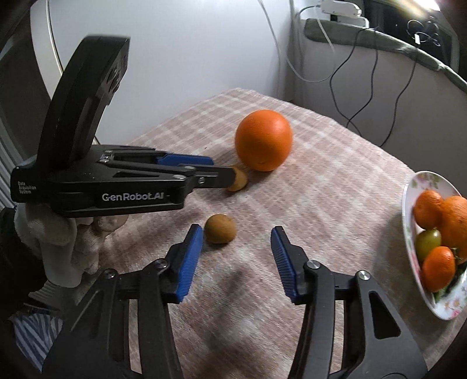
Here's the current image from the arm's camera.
Q: Ignore everything else; how wide is the orange @ [263, 136]?
A: The orange @ [263, 136] has a width of 60 millimeters.
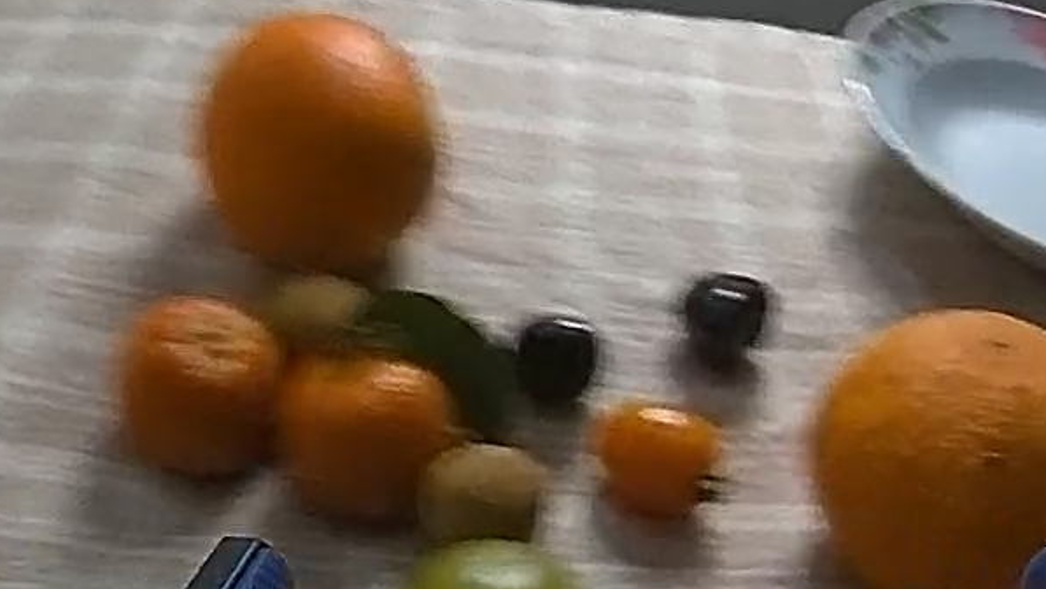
Q: Ignore everything else; how wide is the small orange tomato @ [656, 458]?
A: The small orange tomato @ [656, 458] has a width of 26 millimeters.
